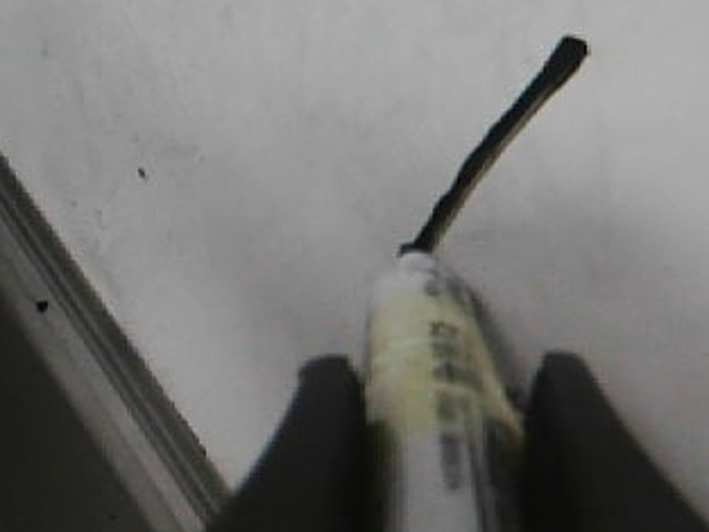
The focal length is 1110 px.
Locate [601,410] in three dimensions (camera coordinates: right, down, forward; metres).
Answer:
(0.023, 0.013, 0.102)

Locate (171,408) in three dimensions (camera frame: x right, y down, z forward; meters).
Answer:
(-0.037, 0.028, 0.234)

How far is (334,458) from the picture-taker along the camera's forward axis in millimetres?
94

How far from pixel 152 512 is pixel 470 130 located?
4.09 inches

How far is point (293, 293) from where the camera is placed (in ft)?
0.694

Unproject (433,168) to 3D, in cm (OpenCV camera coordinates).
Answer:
(1.3, -1.7, 18.9)

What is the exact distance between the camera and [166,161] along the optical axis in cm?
22.9

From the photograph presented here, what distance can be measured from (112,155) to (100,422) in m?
0.055

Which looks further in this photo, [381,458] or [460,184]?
[460,184]

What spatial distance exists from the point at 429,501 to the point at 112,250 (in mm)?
170

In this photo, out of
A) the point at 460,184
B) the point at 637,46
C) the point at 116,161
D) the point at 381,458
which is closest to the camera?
the point at 381,458

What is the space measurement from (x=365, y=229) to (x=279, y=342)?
0.100 feet

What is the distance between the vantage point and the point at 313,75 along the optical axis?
0.202m

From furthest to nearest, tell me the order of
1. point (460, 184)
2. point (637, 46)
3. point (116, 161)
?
point (116, 161), point (460, 184), point (637, 46)

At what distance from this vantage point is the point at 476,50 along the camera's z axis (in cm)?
18.0

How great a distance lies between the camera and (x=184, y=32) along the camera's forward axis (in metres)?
0.222

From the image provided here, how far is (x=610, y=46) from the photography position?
16.5cm

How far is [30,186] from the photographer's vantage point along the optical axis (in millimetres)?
256

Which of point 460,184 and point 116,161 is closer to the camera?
point 460,184

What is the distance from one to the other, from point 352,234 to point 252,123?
0.031m

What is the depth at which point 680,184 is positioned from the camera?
0.161 metres

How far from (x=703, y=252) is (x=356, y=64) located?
2.80 inches

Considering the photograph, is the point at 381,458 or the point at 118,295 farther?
the point at 118,295
